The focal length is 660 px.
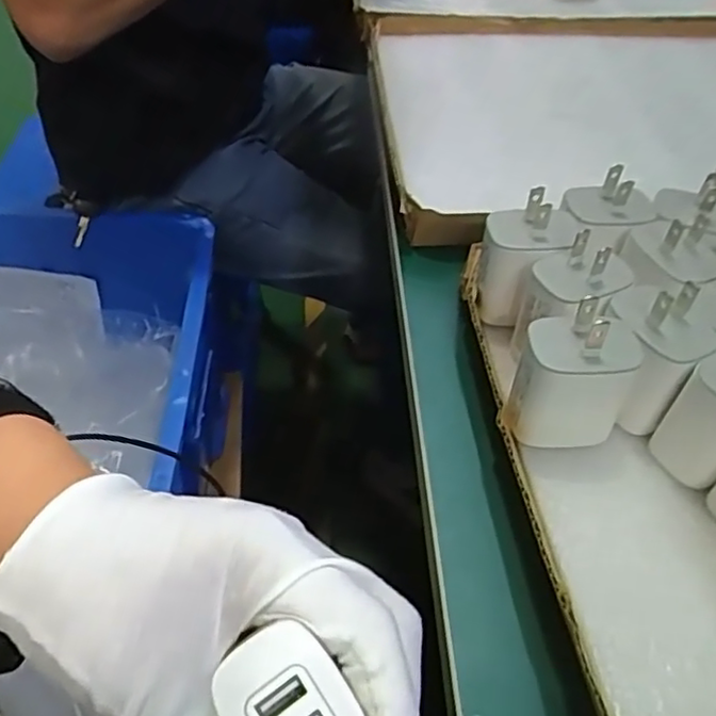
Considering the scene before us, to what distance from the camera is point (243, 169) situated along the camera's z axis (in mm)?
759

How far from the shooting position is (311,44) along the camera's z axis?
1.273 metres

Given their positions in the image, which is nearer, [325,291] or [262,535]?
[262,535]

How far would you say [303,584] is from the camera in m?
0.177

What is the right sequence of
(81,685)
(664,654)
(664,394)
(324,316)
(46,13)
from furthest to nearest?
(324,316)
(46,13)
(664,394)
(664,654)
(81,685)

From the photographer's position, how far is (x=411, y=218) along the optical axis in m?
0.353

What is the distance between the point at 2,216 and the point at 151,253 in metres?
0.168

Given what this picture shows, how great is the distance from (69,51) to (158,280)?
29.9cm

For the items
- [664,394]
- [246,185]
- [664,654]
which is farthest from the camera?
[246,185]

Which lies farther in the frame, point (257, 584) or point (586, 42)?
point (586, 42)

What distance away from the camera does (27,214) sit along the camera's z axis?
75.1cm

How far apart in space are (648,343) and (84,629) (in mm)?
208

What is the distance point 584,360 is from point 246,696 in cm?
15.4

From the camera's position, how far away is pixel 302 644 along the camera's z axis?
0.162 meters

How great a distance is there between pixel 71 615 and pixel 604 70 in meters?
0.480

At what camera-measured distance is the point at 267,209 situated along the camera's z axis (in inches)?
28.63

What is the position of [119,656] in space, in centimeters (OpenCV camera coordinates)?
(-6.1, 7.7, 16.9)

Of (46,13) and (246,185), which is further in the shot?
(246,185)

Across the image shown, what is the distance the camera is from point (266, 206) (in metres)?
0.727

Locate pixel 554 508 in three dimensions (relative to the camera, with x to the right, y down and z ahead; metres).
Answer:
(0.073, 0.056, 0.245)

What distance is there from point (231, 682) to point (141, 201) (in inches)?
27.09

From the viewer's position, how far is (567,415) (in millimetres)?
256

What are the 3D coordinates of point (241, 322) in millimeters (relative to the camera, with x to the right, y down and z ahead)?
(-251, -77, 1415)
